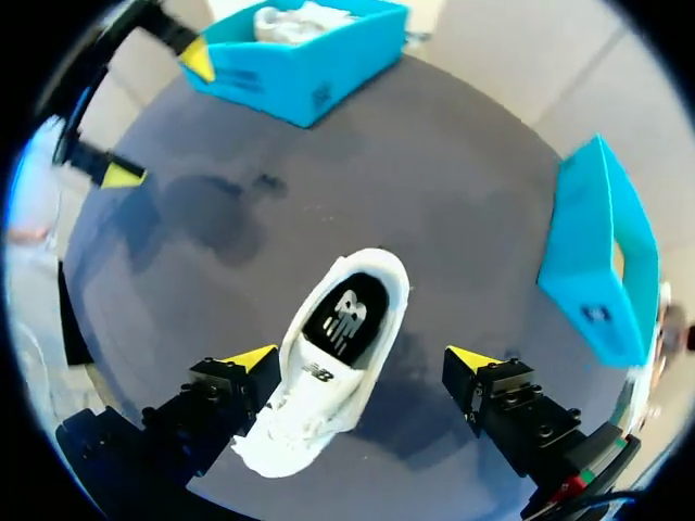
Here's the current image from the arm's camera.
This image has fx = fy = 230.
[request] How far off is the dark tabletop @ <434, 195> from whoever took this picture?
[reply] Looks like 28.0 centimeters.
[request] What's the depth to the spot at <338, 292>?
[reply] The depth is 20.7 centimeters.
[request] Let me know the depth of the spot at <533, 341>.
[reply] That's 26.0 centimeters.
